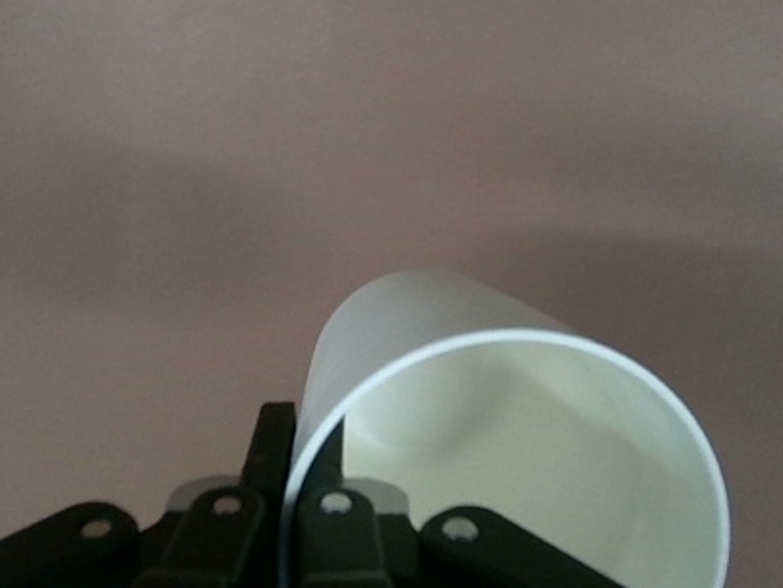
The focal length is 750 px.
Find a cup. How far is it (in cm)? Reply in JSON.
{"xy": [466, 399], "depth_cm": 21.0}
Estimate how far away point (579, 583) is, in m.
0.099
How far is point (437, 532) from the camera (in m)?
0.111
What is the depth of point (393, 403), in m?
0.214
